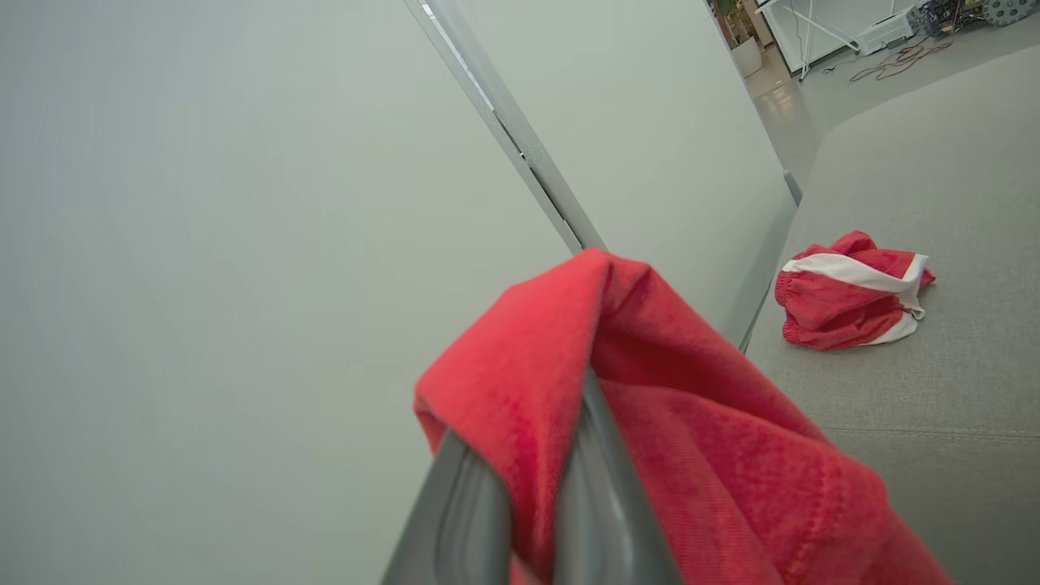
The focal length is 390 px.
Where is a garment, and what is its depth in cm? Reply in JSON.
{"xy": [850, 283], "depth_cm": 42.2}
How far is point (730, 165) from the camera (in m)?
1.101
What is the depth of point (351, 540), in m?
0.440
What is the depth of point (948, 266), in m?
0.447
